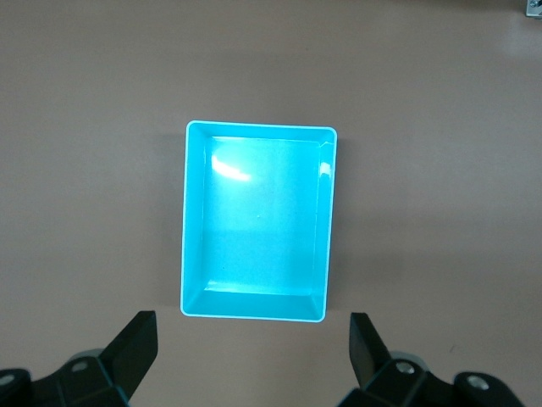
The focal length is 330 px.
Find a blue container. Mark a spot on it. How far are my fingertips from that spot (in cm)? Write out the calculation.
Where the fingertips would meet: pixel (253, 331), depth ~ 16.4 cm
Blue container: pixel (258, 180), depth ~ 63.0 cm
Forward = object depth - fingertip depth = 63.0 - 16.4 = 46.6 cm
Right of the fingertips ~ -1.8 cm
Down from the fingertips ~ -11.4 cm
Straight-line distance = sqrt(forward**2 + right**2 + down**2) = sqrt(46.6**2 + (-1.8)**2 + (-11.4)**2) = 48.0 cm
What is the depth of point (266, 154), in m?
0.627
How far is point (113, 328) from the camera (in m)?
0.646
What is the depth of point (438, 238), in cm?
64.0
